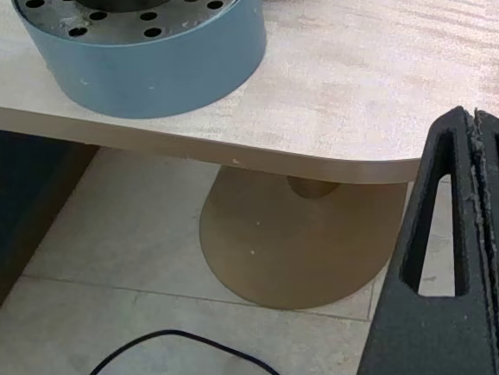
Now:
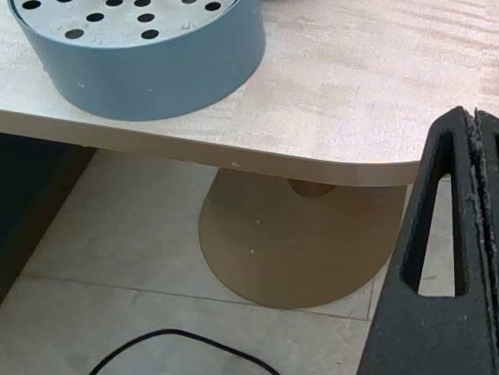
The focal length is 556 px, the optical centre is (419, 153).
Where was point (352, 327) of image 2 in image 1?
[352, 327]
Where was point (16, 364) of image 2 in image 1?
[17, 364]
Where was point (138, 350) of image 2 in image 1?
[138, 351]
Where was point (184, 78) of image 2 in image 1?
[185, 76]
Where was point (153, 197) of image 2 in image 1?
[154, 198]
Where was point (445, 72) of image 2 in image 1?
[444, 70]
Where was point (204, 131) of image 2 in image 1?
[205, 129]
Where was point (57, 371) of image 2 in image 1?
[58, 372]
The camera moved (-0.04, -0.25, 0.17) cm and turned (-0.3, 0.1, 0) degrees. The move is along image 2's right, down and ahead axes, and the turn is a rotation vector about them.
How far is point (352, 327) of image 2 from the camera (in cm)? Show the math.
Match in image 1: (352, 327)
Lens distortion: small
Without the rotation = (352, 327) rotated by (0.3, -0.1, 0) degrees = (351, 324)
Disparity in y = 324 - 327 = -3 px, too small to triangulate
Depth ≈ 91.7 cm
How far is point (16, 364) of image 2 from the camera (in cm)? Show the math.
Match in image 1: (17, 364)
Lens distortion: too large to triangulate
Depth ≈ 86.5 cm
